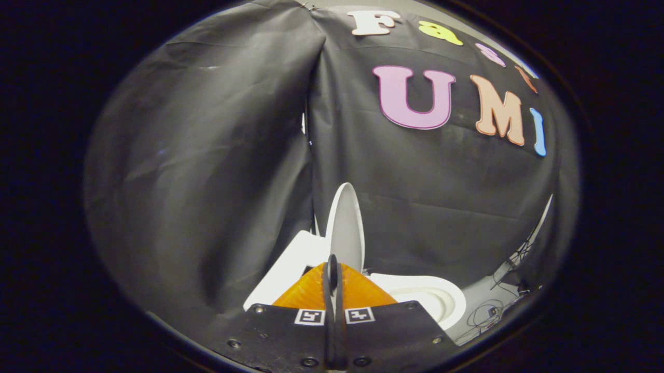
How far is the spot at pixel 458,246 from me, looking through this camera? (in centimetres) That's 58.2 centimetres.
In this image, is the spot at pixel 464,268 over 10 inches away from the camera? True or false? true
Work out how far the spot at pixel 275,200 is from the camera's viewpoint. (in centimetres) It's 48.4 centimetres away.
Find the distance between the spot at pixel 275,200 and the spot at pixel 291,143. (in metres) roughly 0.229 metres
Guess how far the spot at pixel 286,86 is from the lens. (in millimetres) The depth is 405 millimetres.
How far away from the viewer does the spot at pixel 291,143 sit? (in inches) About 21.3 inches.
